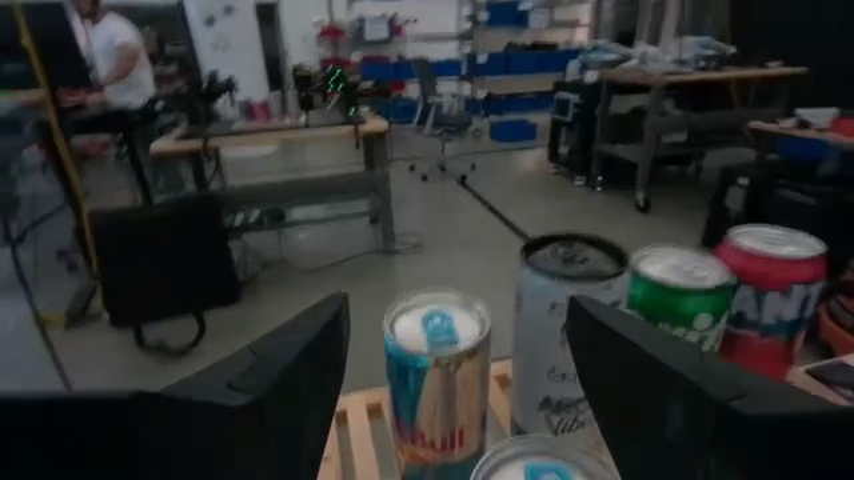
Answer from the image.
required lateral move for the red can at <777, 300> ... Right
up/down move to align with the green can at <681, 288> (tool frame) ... Down 6 cm
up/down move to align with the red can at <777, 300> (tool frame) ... Down 8 cm
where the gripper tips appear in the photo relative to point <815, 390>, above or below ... Above
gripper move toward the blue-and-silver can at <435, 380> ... Left 1 cm, then down 7 cm, then forward 6 cm
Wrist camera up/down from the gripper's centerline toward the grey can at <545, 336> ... Down
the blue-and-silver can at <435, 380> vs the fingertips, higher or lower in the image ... Lower
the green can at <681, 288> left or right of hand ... Right
